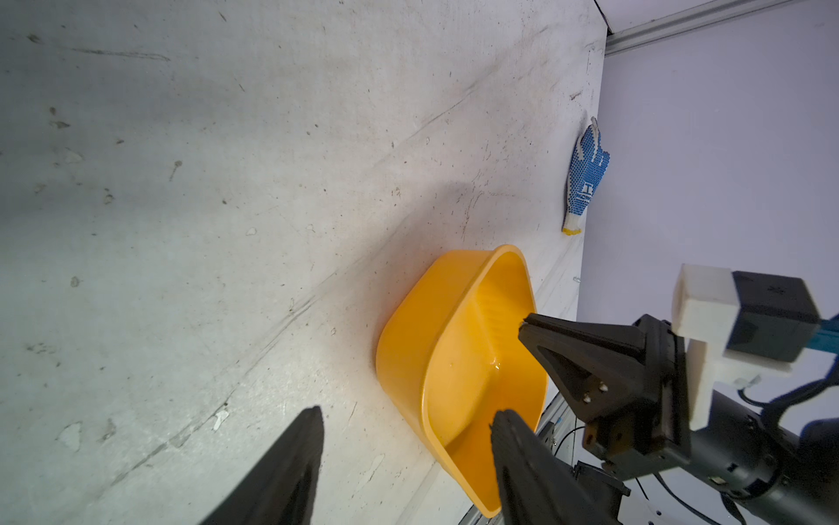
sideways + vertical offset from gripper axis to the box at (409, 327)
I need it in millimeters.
Go 2 mm left and 50 mm down.
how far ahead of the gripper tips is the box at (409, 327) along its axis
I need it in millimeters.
That'd be 108 mm.
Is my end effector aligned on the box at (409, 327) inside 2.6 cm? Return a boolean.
False
